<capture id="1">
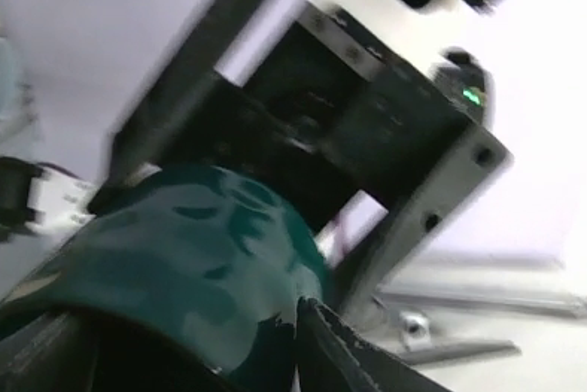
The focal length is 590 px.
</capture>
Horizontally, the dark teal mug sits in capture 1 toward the left.
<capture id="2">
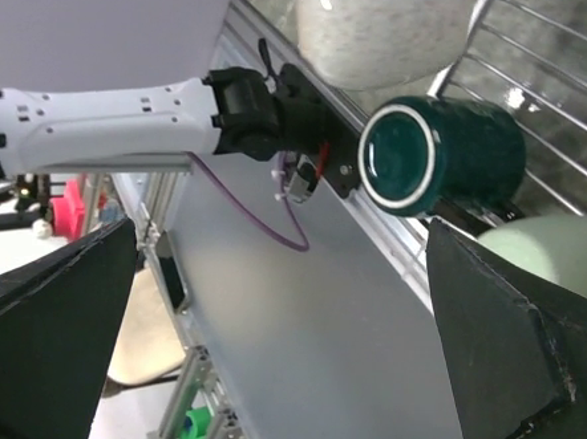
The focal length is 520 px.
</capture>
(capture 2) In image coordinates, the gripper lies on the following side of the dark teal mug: left.
